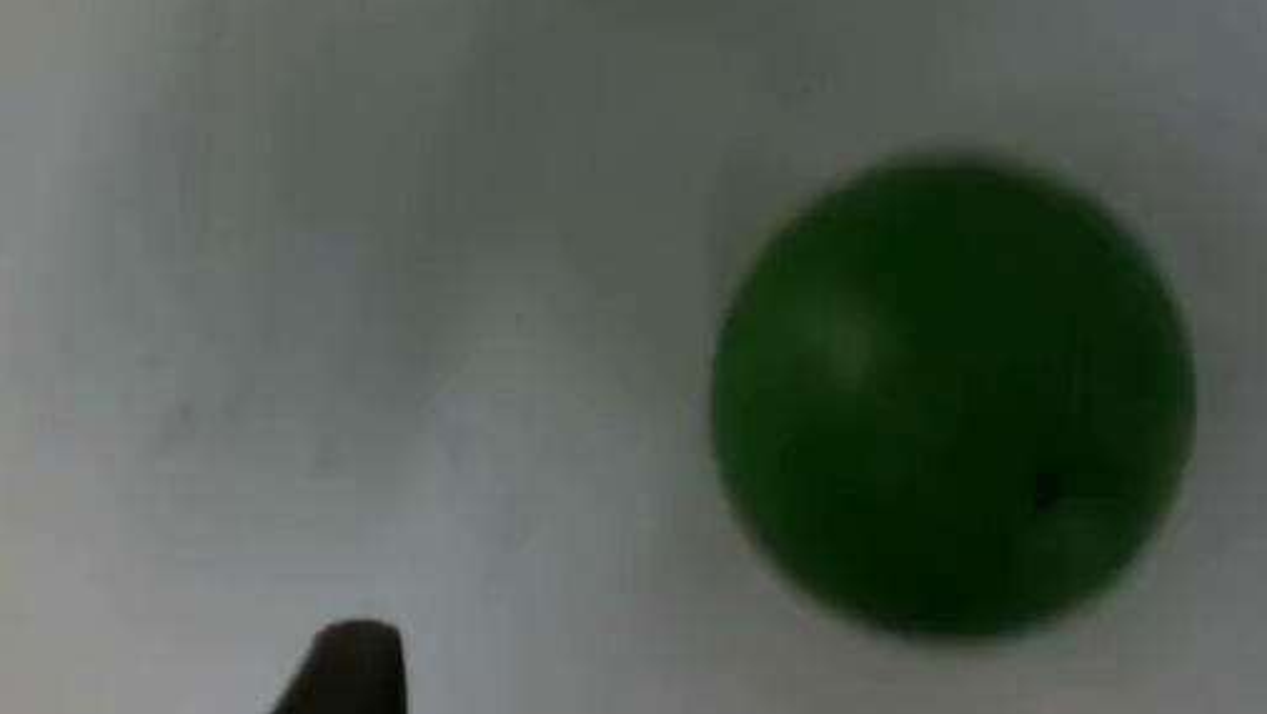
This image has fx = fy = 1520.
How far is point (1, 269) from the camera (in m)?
0.158
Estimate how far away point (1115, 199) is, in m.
0.167
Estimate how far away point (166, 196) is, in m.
0.159
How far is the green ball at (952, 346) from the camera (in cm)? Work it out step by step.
True span ≈ 4.5 cm
Opposite edges: (952, 156), (952, 637)
Apparent span = 637 − 156 = 481 px
Depth = focal length × true span / apparent span = 1520 × 4.5 / 481 = 14.2 cm
